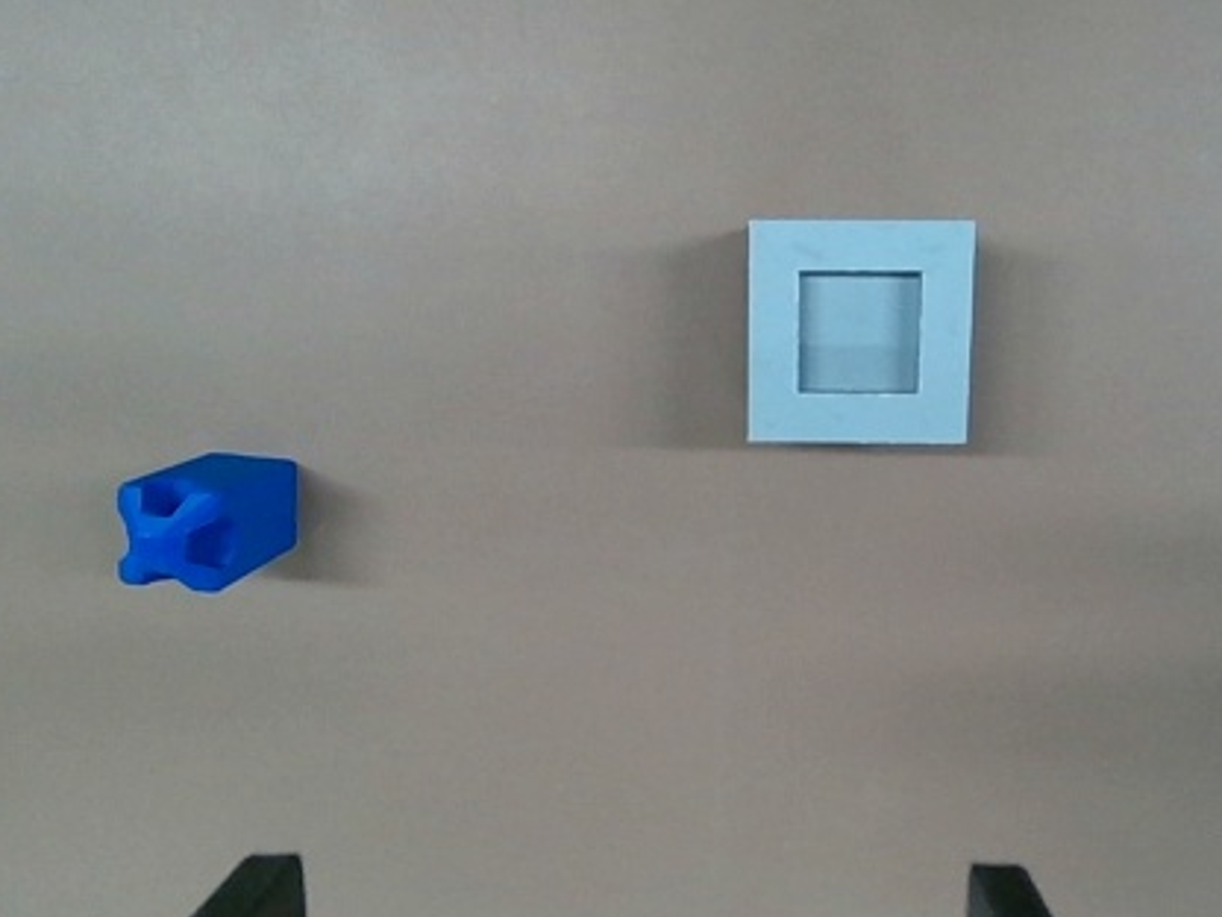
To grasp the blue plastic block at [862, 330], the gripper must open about 89 mm.
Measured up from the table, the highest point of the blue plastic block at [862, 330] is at 81 mm.
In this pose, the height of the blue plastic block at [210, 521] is 89 mm.
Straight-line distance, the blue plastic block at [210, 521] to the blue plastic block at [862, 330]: 289 mm.
